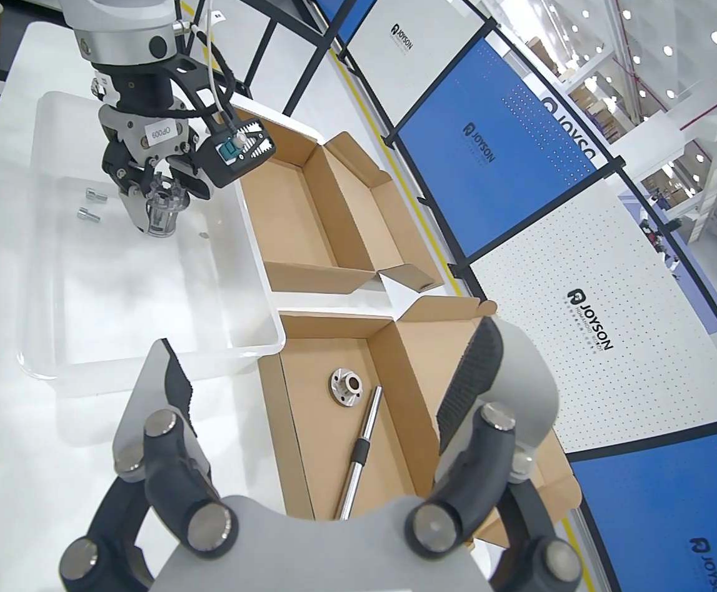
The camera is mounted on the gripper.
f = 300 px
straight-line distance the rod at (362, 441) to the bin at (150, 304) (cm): 30.0
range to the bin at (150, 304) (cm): 31.7
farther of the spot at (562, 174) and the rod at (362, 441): spot at (562, 174)
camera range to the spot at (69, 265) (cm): 28.3
